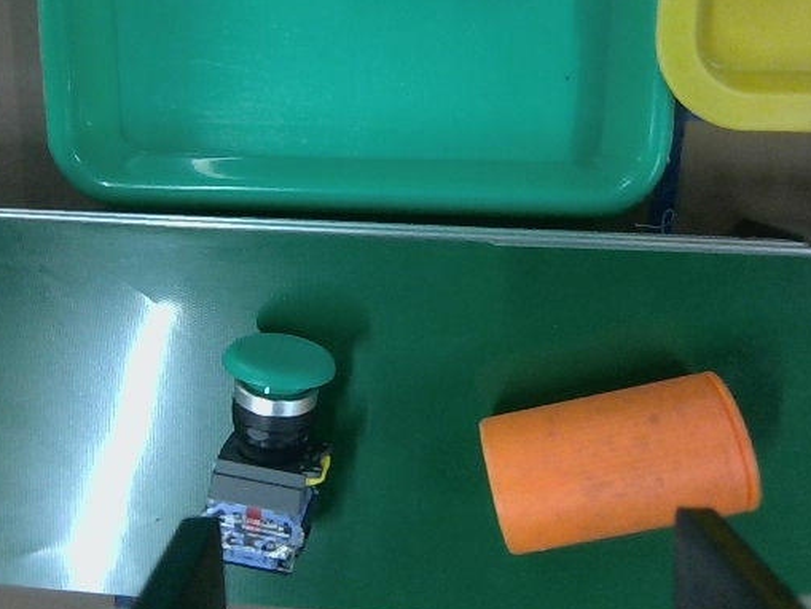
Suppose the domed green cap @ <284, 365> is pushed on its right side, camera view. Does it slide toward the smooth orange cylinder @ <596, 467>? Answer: No.
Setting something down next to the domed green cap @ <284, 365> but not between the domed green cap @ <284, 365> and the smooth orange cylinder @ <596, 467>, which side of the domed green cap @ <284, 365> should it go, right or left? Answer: Left.
